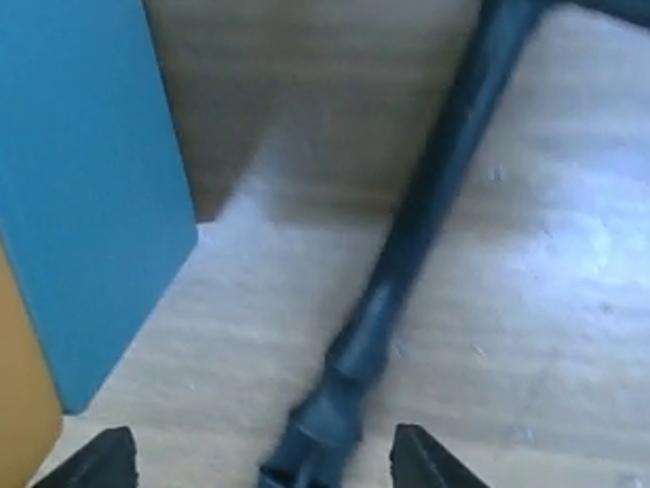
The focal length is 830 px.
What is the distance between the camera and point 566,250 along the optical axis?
18.3cm

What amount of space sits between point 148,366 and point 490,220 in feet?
0.311

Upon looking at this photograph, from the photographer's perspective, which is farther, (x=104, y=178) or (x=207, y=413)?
(x=207, y=413)

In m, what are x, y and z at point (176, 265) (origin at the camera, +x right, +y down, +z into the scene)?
(-0.032, 0.005, 0.177)

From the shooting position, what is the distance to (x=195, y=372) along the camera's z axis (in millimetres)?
212

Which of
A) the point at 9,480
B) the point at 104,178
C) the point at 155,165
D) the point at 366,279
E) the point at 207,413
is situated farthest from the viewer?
the point at 207,413

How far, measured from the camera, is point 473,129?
163mm

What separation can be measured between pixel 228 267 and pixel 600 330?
0.286 ft

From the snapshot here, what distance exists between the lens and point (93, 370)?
135 mm

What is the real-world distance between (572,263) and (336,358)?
0.185ft

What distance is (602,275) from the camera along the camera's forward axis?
0.184 m

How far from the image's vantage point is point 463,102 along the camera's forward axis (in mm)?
160

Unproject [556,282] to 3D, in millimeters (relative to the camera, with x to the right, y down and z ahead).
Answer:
(51, 9, 186)

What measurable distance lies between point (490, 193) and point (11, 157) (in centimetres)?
10.2

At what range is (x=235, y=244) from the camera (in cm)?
19.5

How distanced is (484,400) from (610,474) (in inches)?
1.51

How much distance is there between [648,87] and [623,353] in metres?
0.061

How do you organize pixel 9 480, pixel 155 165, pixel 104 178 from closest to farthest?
pixel 9 480, pixel 104 178, pixel 155 165

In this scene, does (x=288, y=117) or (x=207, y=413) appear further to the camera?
(x=207, y=413)

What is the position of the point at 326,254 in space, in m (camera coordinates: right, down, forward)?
(0.000, 0.003, 0.192)

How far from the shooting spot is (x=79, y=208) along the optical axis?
5.33 inches

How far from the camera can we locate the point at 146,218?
0.532ft

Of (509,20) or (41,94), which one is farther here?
(509,20)
